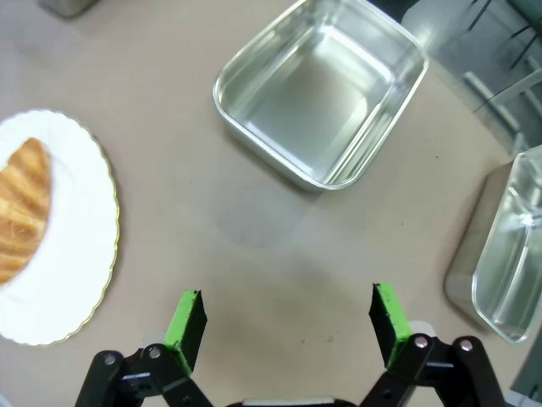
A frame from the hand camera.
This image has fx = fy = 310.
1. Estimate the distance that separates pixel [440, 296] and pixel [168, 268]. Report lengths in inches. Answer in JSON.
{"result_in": 10.3}
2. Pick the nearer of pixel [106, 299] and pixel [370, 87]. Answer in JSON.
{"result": "pixel [106, 299]"}
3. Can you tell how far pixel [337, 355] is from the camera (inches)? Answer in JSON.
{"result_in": 9.9}
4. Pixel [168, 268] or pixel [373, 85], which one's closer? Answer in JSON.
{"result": "pixel [168, 268]"}
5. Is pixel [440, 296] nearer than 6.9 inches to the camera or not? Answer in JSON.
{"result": false}
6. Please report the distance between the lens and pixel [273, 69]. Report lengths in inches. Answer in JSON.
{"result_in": 10.7}
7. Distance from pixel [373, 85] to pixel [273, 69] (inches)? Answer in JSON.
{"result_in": 4.0}
